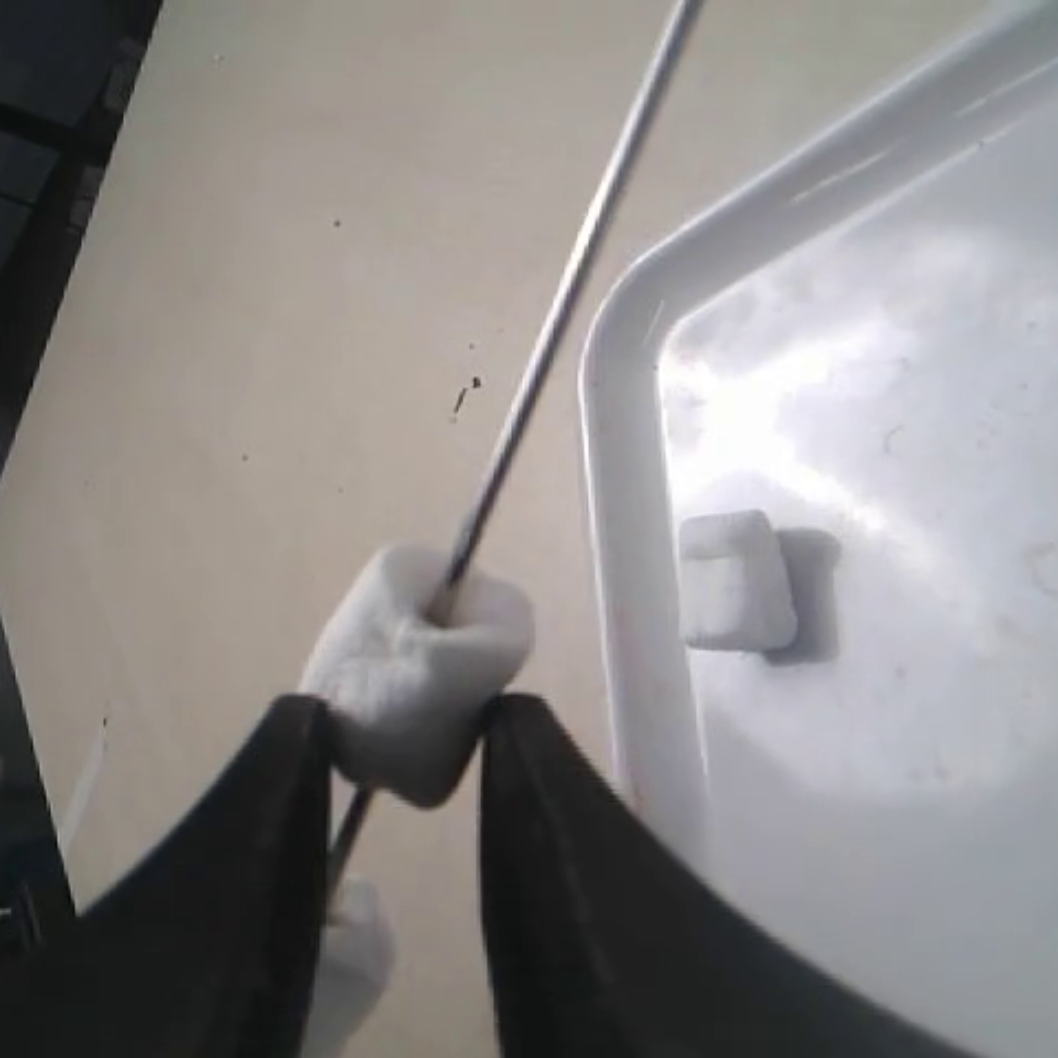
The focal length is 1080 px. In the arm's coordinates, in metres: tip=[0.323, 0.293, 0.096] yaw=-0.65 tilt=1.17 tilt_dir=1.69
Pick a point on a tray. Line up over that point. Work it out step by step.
Tray: pixel (622, 441)
Spot straight below the gripper: (964, 817)
Error right in the image ≈ -0.066 m
Error up in the image ≈ 0.087 m
Image right, in the arm's axes = (cos(yaw), sin(yaw)) = (cos(-0.65), sin(-0.65)) = (0.796, -0.605)
Image up, in the arm's axes = (-sin(yaw), cos(yaw)) = (0.605, 0.796)
Move = error right × image right + error up × image up = -0.066 × (0.796, -0.605) + 0.087 × (0.605, 0.796) = (0.000, 0.109) m
Goal = tip + move = (0.323, 0.293) + (0.000, 0.109) = (0.323, 0.402) m
Distance to move = √(0.000² + 0.109²) = 0.109 m
Already lined up (within 0.02 m)? 0.109 ≥ 0.02, so no
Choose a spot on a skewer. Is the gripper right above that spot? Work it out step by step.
Skewer: pixel (585, 265)
Spot straight below the gripper: (964, 817)
Error right in the image ≈ -0.079 m
Error up in the image ≈ 0.141 m
Image right, in the arm's axes = (cos(yaw), sin(yaw)) = (cos(-0.65), sin(-0.65)) = (0.796, -0.605)
Image up, in the arm's axes = (-sin(yaw), cos(yaw)) = (0.605, 0.796)
Move = error right × image right + error up × image up = -0.079 × (0.796, -0.605) + 0.141 × (0.605, 0.796) = (0.022, 0.160) m
Goal = tip + move = (0.323, 0.293) + (0.022, 0.160) = (0.345, 0.453) m
Distance to move = √(0.022² + 0.160²) = 0.162 m
Lined up (within 0.02 m)? 0.162 ≥ 0.02, so no
